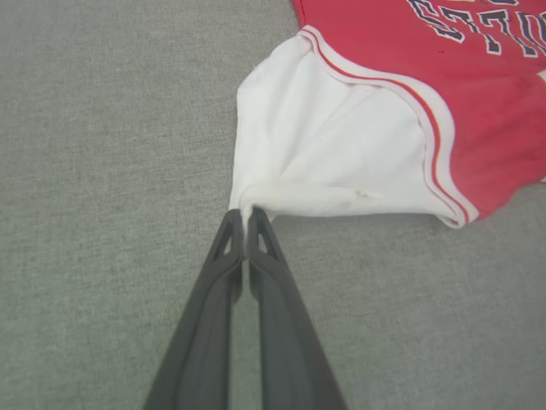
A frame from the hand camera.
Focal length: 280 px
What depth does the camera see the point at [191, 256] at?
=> The depth is 13.8 cm.
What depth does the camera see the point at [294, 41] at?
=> The depth is 18.3 cm.
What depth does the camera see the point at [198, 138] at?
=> The depth is 16.1 cm.
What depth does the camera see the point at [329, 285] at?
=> The depth is 14.3 cm.
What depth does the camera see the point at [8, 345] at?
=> The depth is 11.6 cm.
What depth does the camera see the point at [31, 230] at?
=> The depth is 13.3 cm.
